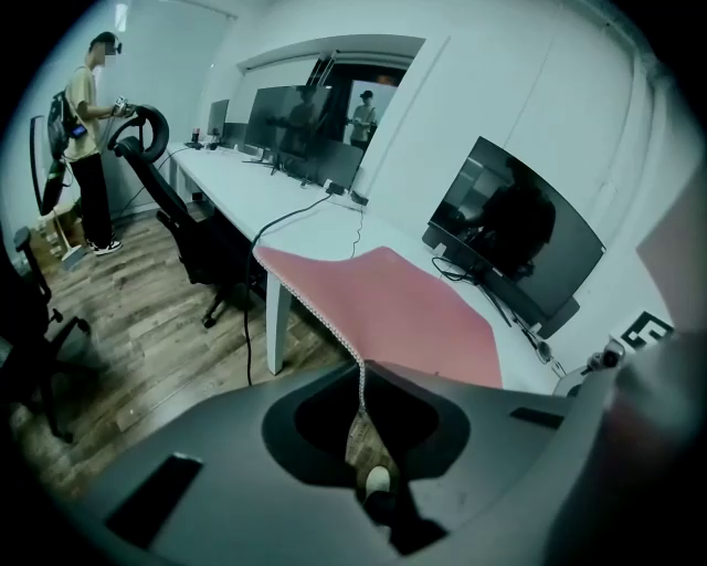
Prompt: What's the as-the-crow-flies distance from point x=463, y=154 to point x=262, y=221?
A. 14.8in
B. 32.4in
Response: B

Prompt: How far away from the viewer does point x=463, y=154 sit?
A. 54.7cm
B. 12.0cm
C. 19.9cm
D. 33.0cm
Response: A

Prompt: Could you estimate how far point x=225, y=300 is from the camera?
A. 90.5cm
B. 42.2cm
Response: A

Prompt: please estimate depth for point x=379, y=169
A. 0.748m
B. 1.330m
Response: A

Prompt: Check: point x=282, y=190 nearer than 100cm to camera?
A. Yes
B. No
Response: A

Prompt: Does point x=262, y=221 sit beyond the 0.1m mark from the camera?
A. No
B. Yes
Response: B

